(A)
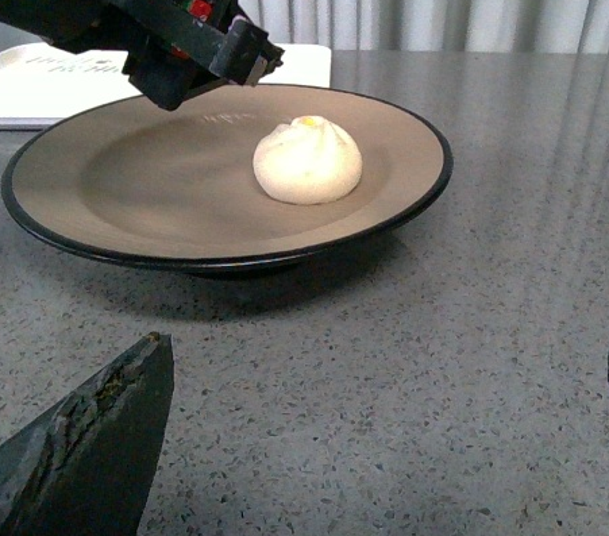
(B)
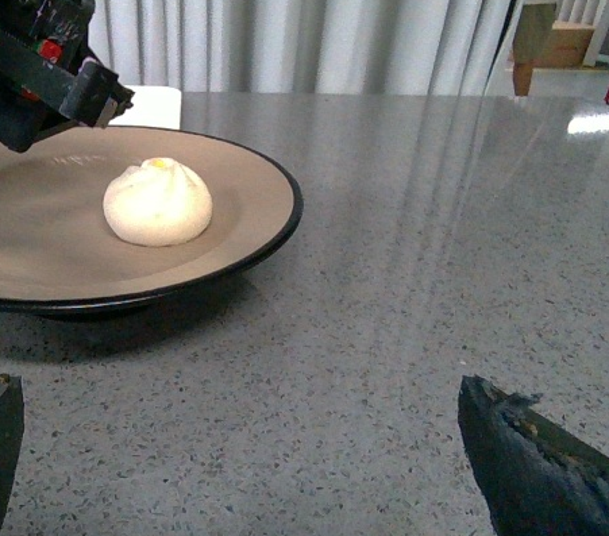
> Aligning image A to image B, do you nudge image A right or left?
Left.
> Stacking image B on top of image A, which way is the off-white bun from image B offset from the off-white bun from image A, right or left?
Left.
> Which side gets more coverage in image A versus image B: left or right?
Left.
